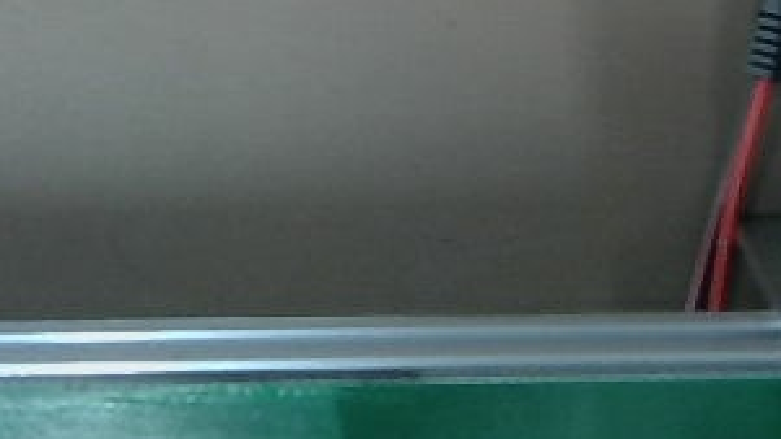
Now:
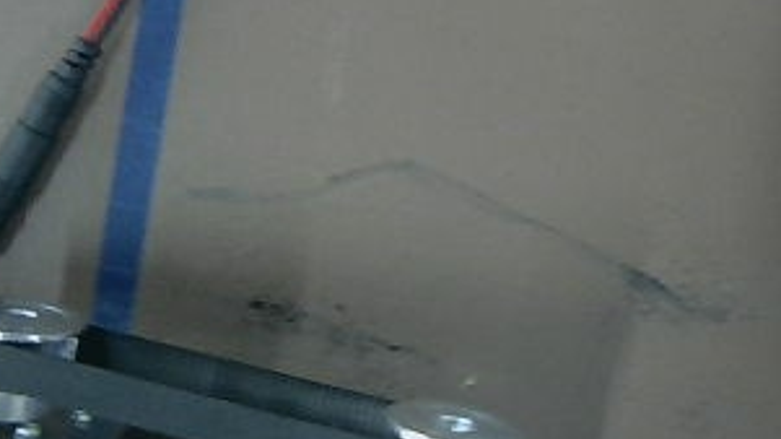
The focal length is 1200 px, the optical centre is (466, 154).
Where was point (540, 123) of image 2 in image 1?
out of view
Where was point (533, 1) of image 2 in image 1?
out of view
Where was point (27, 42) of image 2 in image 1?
out of view
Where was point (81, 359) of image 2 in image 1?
out of view
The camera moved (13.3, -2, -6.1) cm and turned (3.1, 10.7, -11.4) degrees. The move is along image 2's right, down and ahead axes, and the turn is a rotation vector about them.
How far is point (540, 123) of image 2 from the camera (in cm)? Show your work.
In image 1: out of view, so can't triangulate
Estimated depth ≈ 30.2 cm
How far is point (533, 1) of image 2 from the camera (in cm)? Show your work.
In image 1: out of view, so can't triangulate
Estimated depth ≈ 29.9 cm
